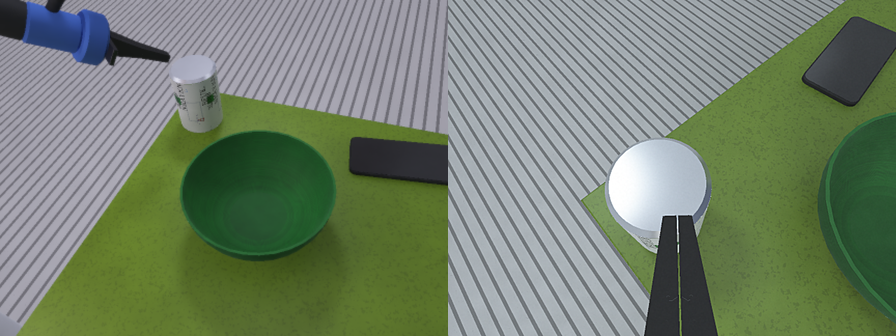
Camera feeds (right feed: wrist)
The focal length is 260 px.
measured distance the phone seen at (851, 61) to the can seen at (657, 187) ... 0.34 metres.
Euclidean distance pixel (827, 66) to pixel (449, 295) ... 1.52 metres.
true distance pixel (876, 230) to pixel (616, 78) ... 1.51 metres.
